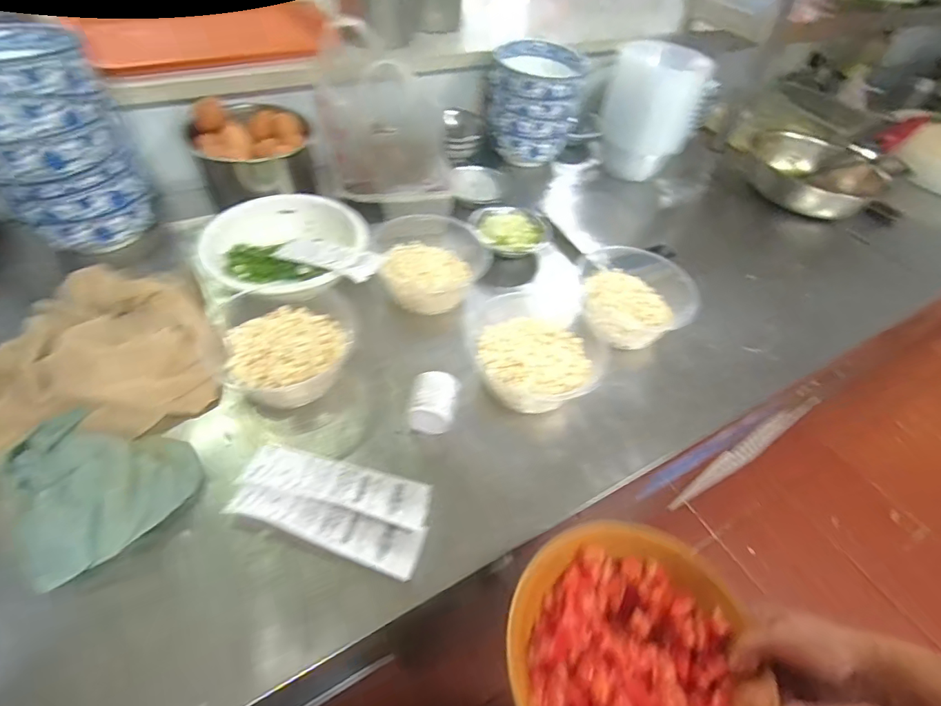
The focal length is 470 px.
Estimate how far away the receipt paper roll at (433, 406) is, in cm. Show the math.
Opposite edges: (433, 371), (433, 435)
Actual span: about 7.5 cm
Span in the image = 435 - 371 = 64 px
Distance = focal length * actual span / span in the image = 470 * 7.5 / 64 = 55.1 cm
